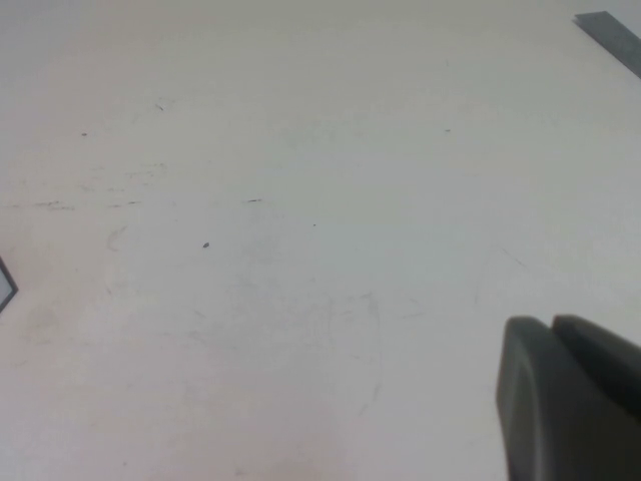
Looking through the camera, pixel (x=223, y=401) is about 11.1 inches away.
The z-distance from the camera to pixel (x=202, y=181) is 16.5 inches.
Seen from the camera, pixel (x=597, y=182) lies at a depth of 14.9 inches.
